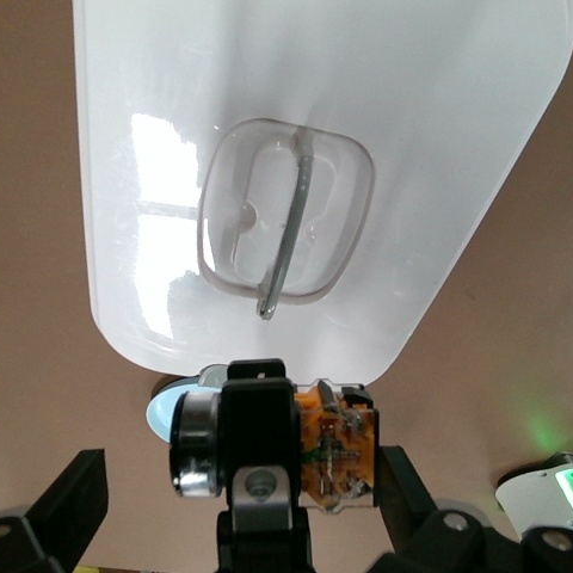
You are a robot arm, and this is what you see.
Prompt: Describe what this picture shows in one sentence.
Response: A gripper holds a part with a clear orange section and a black and silver end in front of a glossy white panel with a clear plastic piece and a grey bar on it, over a brown surface.

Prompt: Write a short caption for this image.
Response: Robot gripper near a glossy white panel

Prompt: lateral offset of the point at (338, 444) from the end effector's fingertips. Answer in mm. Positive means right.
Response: 31

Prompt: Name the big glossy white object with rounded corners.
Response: A white plastic panel or lid

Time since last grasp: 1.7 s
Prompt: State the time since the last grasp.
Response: The last grasp was 1.7 s ago.

